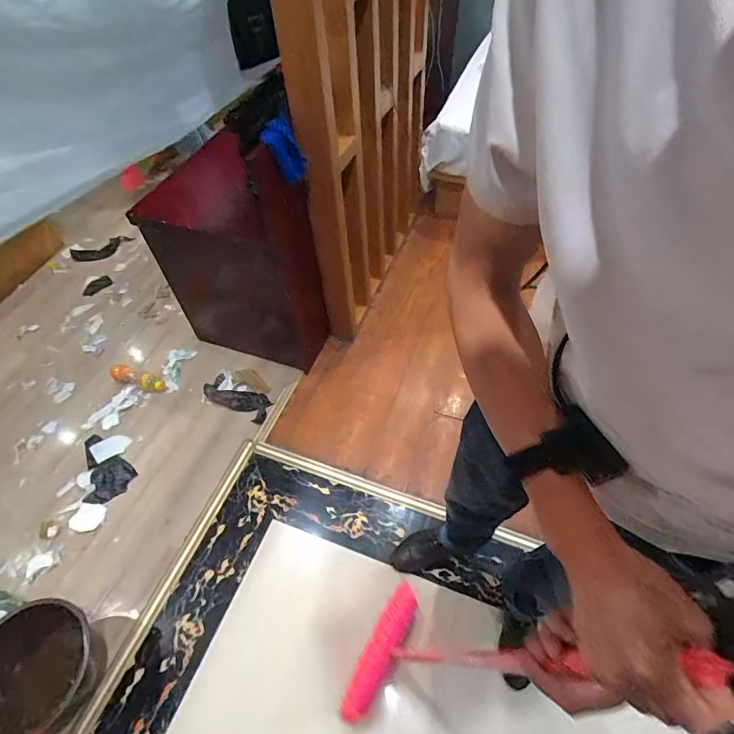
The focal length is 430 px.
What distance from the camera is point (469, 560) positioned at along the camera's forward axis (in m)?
1.261

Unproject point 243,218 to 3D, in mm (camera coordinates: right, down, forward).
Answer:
(-368, -441, 1288)

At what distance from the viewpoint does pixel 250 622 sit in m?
1.190

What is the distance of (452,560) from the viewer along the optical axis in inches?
48.86

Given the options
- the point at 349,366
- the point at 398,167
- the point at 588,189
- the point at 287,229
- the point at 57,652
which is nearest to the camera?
the point at 588,189

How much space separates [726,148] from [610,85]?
0.209ft

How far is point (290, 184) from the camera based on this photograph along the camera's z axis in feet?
4.063

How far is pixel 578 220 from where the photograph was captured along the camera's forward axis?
0.867ft

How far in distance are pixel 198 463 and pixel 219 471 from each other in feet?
0.274

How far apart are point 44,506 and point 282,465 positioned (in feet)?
2.478

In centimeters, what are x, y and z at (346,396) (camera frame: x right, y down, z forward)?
(-7.6, 10.8, 158.5)

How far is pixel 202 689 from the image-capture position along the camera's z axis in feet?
3.650

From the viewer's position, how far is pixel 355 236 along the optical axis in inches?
64.57

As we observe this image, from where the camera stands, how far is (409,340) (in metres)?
1.647

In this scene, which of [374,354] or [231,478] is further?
[374,354]

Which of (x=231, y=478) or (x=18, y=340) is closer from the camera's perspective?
(x=231, y=478)

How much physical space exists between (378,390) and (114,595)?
3.329 ft

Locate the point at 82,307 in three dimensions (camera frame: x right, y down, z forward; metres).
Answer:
(-1.234, -0.260, 1.874)

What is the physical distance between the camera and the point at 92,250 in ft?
6.567

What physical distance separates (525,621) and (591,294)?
1.076m

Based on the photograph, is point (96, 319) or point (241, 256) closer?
point (241, 256)

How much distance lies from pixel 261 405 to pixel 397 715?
3.314 ft

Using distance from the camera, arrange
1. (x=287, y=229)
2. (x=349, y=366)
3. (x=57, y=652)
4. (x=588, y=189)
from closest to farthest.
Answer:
(x=588, y=189)
(x=57, y=652)
(x=287, y=229)
(x=349, y=366)
